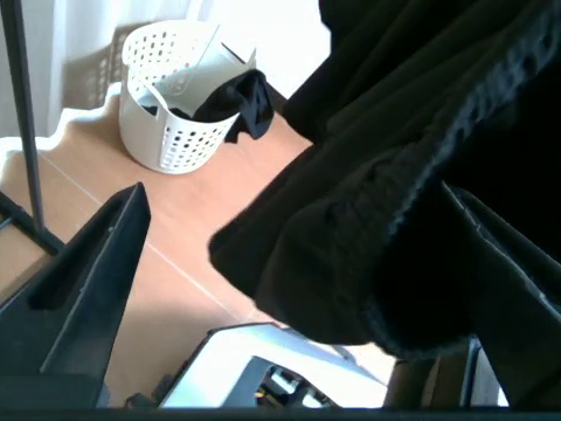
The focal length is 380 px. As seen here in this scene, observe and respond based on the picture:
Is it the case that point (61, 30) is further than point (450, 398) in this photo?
Yes

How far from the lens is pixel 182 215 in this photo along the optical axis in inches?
48.04

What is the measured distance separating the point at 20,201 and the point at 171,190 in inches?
16.87

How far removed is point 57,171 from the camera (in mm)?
1104

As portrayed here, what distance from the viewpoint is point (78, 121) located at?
3.962ft

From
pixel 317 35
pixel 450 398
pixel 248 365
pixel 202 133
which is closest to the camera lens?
pixel 450 398

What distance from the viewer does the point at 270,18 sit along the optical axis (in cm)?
143.9

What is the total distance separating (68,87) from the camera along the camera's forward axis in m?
1.06

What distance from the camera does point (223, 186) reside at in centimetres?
135.3

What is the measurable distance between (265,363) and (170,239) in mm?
507

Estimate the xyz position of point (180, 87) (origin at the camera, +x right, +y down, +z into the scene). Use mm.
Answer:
(-362, -445, 1360)

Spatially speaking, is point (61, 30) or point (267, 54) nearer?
point (61, 30)

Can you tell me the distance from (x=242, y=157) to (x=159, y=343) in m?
0.74

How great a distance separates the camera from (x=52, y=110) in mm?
1018

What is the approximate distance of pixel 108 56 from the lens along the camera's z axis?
1060mm

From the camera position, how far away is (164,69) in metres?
1.28

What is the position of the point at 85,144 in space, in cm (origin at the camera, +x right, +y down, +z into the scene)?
(-62.2, -21.1, 118.5)

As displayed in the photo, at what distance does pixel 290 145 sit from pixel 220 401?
3.568 feet

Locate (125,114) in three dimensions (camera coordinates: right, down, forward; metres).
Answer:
(-0.450, -0.280, 1.085)

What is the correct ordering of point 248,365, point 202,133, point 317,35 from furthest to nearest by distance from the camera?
point 317,35
point 202,133
point 248,365

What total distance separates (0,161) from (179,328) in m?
0.69

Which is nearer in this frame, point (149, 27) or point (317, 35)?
point (149, 27)

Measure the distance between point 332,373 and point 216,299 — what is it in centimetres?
40.6
